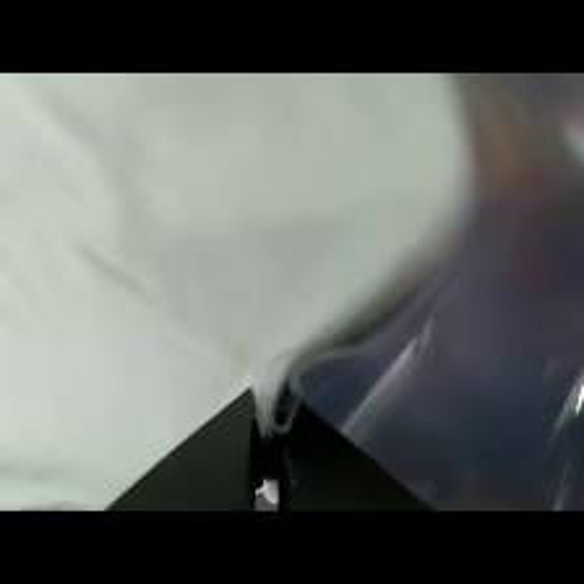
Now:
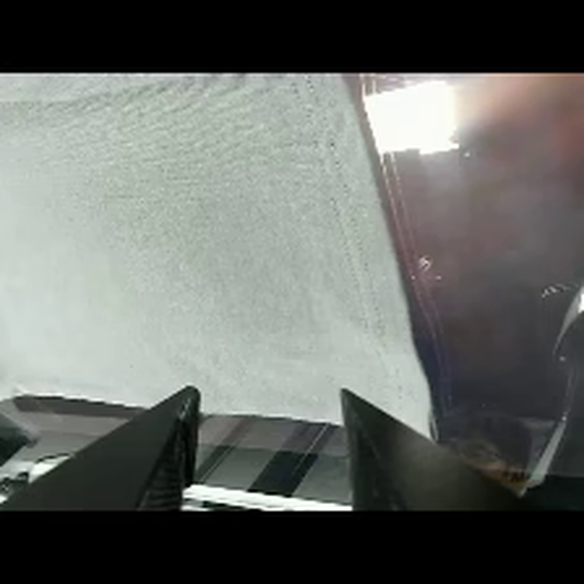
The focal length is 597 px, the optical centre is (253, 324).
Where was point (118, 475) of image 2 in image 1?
on the gripper
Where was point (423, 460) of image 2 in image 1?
on the gripper
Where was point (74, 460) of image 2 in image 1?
on the gripper
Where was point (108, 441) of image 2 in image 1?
on the gripper
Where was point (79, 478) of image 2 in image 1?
on the gripper
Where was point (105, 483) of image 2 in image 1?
on the gripper
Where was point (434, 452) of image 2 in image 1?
on the gripper
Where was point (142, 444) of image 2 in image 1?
on the gripper
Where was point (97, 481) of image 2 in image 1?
on the gripper
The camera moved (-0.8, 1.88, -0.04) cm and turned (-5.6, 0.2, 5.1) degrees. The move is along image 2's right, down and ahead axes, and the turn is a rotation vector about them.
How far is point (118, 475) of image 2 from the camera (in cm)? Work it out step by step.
Same point in image 1: it moves with the camera, so can't triangulate
Depth by eye ≈ 11.0 cm
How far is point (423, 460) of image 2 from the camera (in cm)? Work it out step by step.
Same point in image 1: it moves with the camera, so can't triangulate
Depth by eye ≈ 11.8 cm
